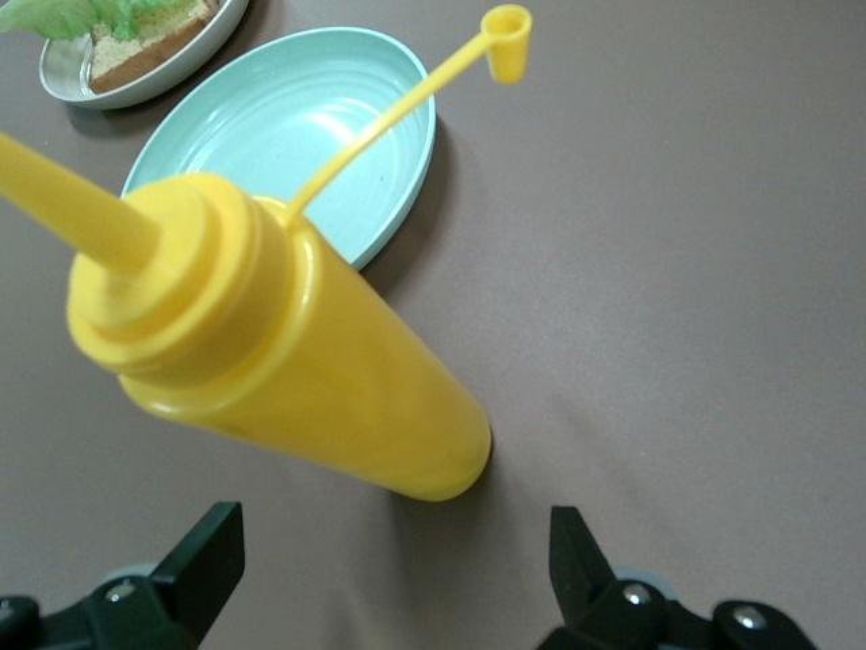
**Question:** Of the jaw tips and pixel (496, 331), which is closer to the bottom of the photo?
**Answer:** the jaw tips

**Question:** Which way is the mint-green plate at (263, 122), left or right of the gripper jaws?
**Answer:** left

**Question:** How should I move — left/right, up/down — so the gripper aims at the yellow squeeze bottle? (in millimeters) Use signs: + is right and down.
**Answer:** (-21, -69)

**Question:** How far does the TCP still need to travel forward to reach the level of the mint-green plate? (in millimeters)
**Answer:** 186

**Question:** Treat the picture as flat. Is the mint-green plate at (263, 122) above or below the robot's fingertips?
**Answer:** above

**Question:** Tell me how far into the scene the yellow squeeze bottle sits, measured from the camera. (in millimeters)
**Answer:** 80

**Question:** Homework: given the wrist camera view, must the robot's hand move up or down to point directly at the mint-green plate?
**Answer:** up

